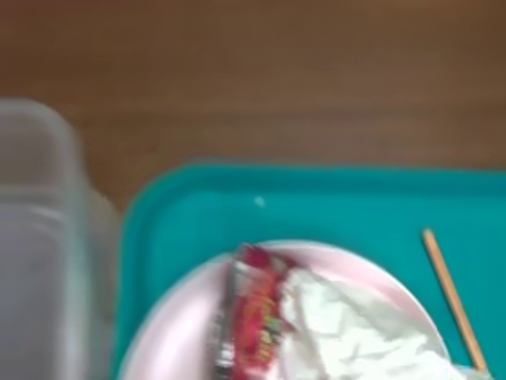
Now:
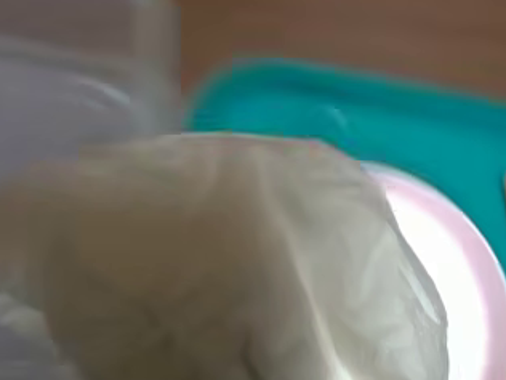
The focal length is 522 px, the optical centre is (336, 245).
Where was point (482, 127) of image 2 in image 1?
[392, 191]
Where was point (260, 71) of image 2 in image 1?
[186, 175]
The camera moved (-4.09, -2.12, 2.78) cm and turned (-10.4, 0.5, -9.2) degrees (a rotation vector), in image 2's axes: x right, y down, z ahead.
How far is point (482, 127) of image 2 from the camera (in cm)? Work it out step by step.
Match in image 1: (392, 191)
Lens distortion: small
Corrected for the turn = (392, 191) rotated by (10.4, -0.5, 9.2) degrees = (405, 103)
Shift in x = 405 - 482 = -77 px
Pixels from centre = 405 - 336 = 69 px
Depth = (focal length × move right - pixels from centre × move ahead) / shift = (522 × (-4.09) - 69 × 2.78) / (-77) = (-2134.98 - 191.82) / (-77) = -2326.8 / (-77) = 30.2 cm
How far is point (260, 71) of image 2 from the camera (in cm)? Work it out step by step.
Match in image 1: (186, 175)
Lens distortion: small
Corrected for the turn = (186, 175) rotated by (10.4, -0.5, 9.2) degrees = (196, 50)
Shift in x = 196 - 260 = -64 px
Pixels from centre = 196 - 336 = -140 px
Depth = (focal length × move right - pixels from centre × move ahead) / shift = (522 × (-4.09) - (-140) × 2.78) / (-64) = (-2134.98 - (-389.2)) / (-64) = -1745.78 / (-64) = 27.3 cm
